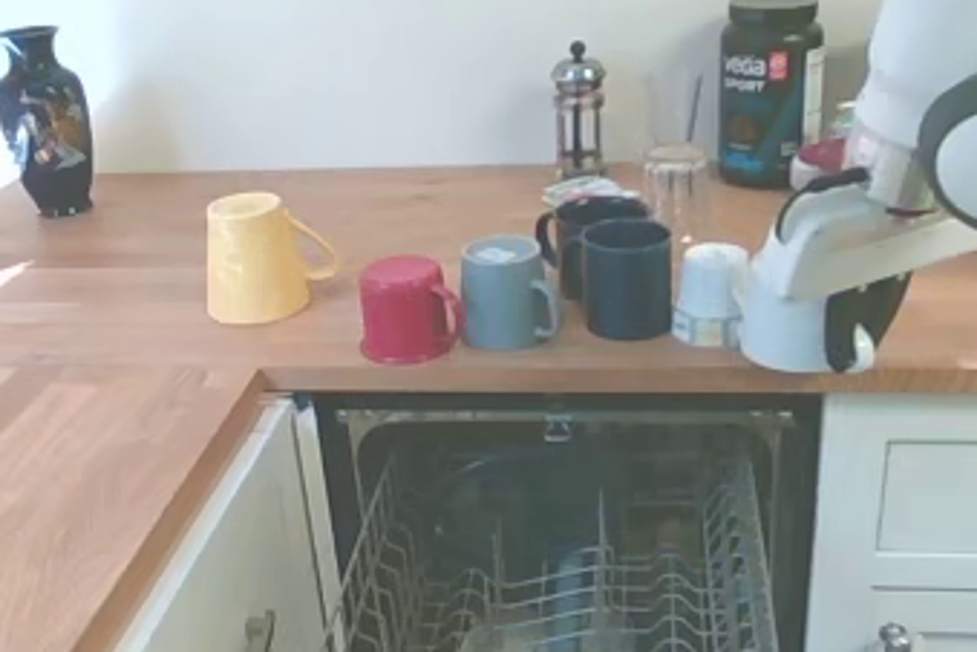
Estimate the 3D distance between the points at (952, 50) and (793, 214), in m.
0.189
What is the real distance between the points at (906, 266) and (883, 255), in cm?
3.1
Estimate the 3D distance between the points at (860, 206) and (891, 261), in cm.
7.0
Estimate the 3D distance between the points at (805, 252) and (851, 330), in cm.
12.1
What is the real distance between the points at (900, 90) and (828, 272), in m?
0.197
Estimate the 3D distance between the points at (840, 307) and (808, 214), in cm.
12.0
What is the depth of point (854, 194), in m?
0.800
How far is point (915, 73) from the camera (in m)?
0.637
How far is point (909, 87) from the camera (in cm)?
63.7
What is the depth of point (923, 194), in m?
0.640
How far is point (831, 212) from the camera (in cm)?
78.3
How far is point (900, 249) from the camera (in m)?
0.831
